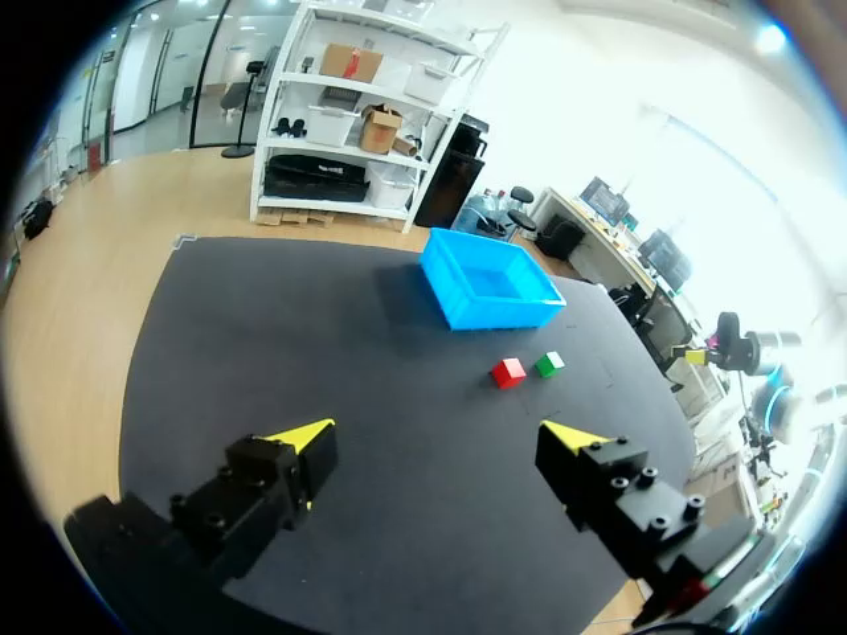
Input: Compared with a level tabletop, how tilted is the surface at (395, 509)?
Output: about 0°
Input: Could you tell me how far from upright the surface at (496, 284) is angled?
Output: about 89°
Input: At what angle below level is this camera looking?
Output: about 42°
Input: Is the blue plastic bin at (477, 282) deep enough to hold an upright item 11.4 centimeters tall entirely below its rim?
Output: no
